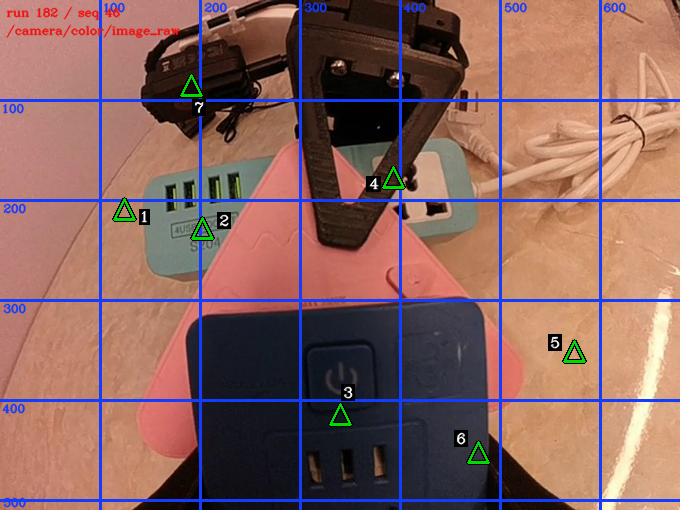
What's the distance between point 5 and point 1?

19.7 inches

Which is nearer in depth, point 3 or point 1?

point 3

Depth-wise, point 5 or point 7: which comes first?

point 7

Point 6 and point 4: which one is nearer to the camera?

point 6

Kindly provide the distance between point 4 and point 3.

3.4 inches

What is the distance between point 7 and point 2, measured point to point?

2.7 inches

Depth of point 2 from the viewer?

6.4 inches

